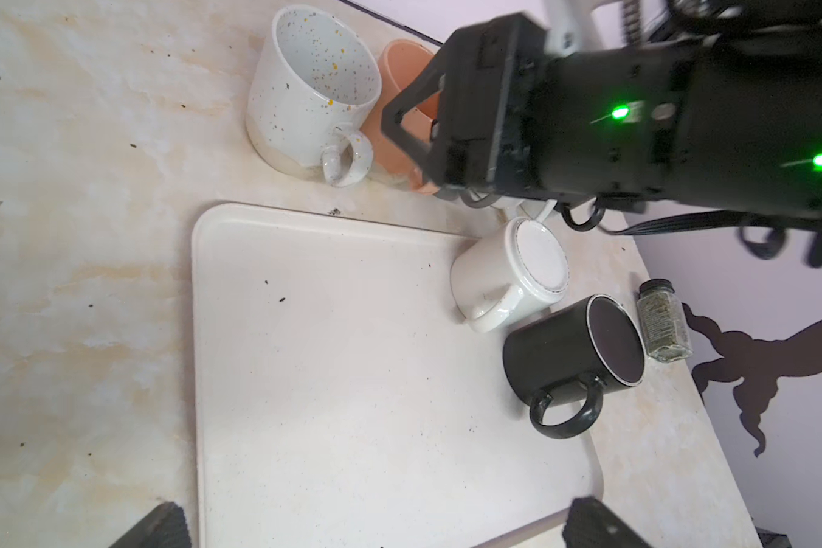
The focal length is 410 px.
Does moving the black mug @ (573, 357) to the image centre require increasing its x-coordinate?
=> No
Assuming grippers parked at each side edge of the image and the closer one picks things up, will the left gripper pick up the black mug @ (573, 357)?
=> No
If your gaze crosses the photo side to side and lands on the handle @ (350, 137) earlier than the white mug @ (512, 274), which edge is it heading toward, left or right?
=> Right
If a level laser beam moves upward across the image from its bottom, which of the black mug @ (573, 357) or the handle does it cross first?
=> The black mug
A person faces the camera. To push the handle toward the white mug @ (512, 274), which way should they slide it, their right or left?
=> Left
